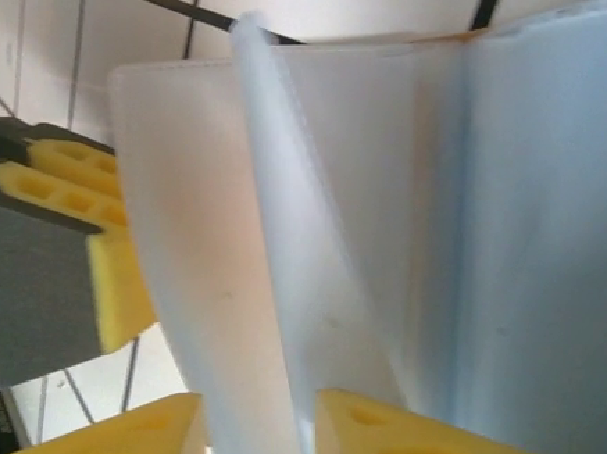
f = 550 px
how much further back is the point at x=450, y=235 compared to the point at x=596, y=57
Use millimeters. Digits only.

20

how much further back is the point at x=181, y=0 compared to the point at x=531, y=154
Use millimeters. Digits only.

79

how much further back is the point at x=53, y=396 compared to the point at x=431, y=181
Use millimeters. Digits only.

200

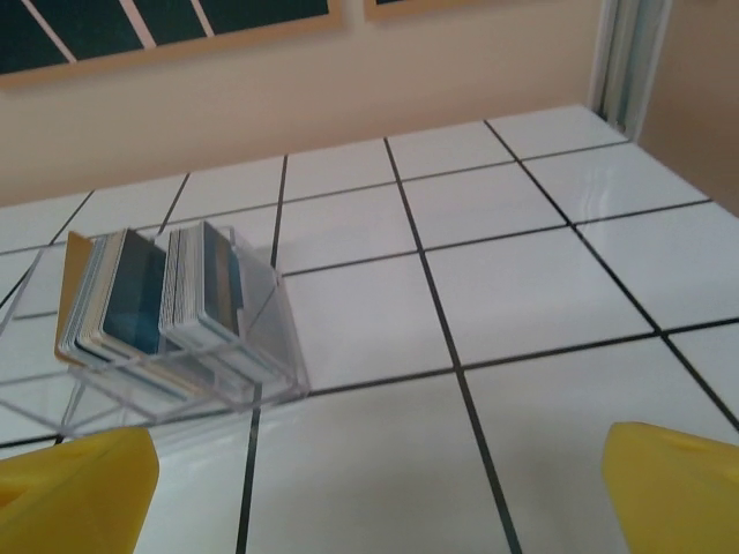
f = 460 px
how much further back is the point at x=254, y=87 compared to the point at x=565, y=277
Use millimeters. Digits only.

172

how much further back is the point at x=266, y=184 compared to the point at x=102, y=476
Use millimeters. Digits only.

335

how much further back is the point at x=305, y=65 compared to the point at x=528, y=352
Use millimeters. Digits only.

202

